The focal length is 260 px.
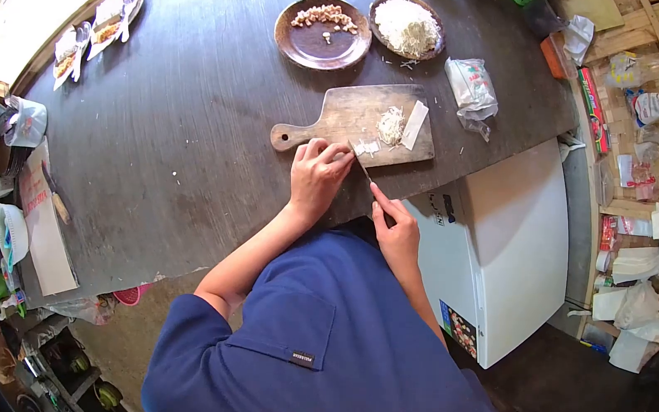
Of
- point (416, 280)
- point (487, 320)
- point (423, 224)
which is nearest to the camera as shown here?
point (416, 280)

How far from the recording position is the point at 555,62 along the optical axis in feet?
1.682

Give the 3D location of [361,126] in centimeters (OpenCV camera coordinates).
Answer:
(6.2, -15.1, 47.0)

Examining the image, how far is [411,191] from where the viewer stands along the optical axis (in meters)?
0.507

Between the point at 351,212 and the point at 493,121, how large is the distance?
433mm

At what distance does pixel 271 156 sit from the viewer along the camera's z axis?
0.468 metres

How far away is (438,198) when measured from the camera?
0.799 meters

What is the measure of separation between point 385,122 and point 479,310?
696 mm

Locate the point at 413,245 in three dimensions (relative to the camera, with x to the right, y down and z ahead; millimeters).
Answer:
(144, 69, 419)

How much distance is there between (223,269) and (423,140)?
451mm

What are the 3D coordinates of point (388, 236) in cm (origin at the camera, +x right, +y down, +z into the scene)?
(9.9, 5.3, 42.4)

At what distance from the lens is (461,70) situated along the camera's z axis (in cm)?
45.2

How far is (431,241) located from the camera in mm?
976

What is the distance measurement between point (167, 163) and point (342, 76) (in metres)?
0.402

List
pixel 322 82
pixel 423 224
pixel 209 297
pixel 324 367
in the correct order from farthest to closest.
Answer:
pixel 423 224, pixel 322 82, pixel 209 297, pixel 324 367

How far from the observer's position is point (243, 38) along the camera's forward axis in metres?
0.428

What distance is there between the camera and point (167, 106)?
42.7 cm

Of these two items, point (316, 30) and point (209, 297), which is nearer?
point (209, 297)

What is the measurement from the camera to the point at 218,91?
437mm

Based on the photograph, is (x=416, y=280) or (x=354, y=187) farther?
(x=354, y=187)

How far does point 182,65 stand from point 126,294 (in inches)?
60.50

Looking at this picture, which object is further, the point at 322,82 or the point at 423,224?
the point at 423,224

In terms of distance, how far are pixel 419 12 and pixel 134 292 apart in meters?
1.925
